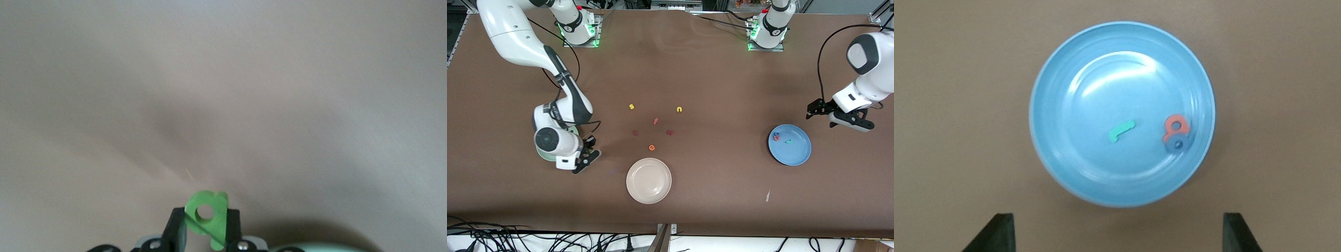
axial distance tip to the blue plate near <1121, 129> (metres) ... 0.23
